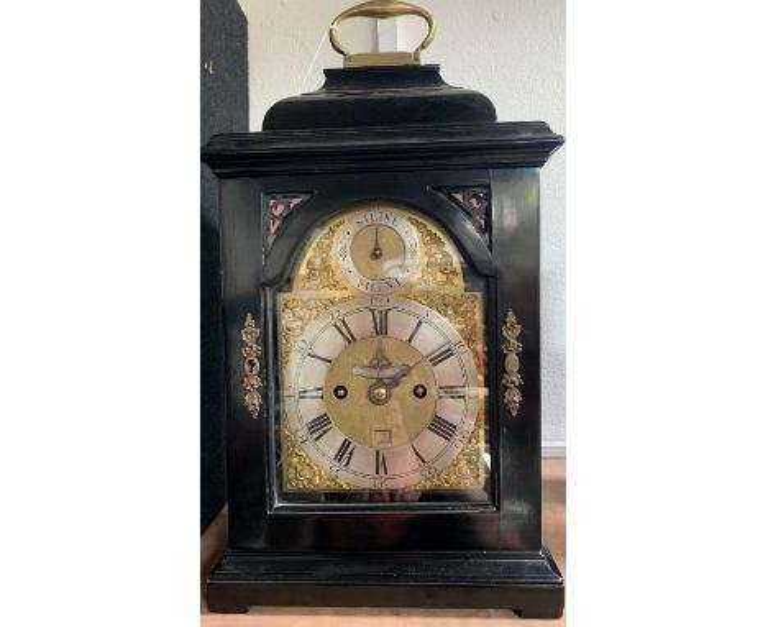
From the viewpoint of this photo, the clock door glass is 70.7 centimeters away.
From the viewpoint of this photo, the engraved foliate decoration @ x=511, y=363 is 68.9 centimeters away.
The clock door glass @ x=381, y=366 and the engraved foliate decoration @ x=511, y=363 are 10.7 centimeters apart.
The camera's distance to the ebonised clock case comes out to 68.9 centimeters.
